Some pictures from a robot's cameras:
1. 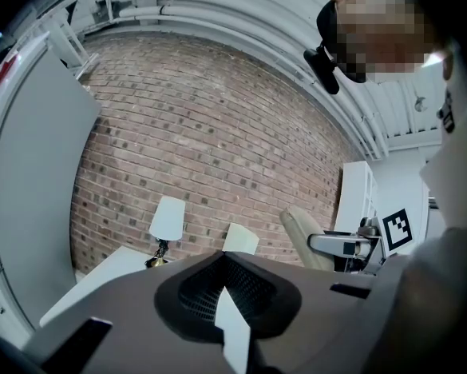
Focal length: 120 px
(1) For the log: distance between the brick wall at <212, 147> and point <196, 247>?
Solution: 62.7 cm
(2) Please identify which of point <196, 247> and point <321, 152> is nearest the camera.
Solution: Point <196, 247>
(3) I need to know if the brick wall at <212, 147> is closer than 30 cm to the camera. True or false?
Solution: False
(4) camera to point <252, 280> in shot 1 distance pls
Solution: 6.7 cm
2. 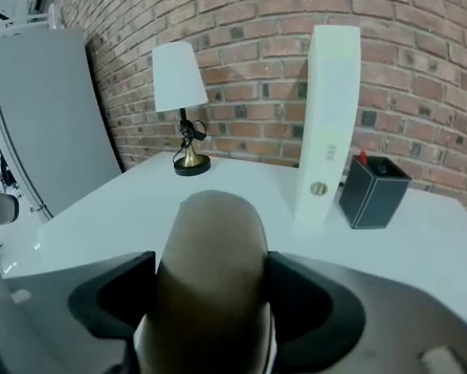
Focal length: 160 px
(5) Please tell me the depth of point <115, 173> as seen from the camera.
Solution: 83.5 cm
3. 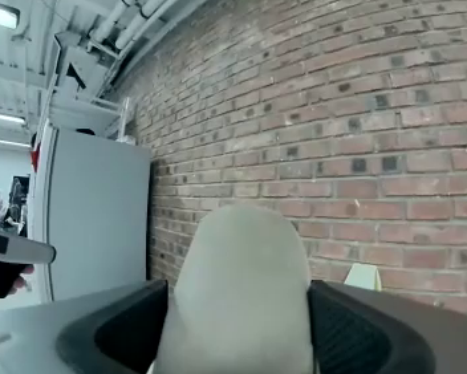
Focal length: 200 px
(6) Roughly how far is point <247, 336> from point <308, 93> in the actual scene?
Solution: 69.7 cm
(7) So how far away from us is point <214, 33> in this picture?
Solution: 96.6 cm
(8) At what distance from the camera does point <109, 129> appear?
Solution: 172.5 cm
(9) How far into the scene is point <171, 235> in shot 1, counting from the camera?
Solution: 47.2 cm
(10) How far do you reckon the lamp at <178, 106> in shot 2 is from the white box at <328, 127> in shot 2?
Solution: 33.9 cm
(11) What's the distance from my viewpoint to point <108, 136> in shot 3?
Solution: 179.5 cm
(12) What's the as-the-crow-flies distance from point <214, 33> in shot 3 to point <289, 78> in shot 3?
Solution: 65.4 cm
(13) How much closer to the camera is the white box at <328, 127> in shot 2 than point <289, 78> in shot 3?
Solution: 44.9 cm
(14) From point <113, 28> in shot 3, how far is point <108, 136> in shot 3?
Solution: 100.7 cm
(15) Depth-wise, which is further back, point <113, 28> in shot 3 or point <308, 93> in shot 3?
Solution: Point <113, 28> in shot 3
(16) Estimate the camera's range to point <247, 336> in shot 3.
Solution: 6.8 cm
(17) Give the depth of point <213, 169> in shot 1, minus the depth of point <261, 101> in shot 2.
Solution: 27.0 cm
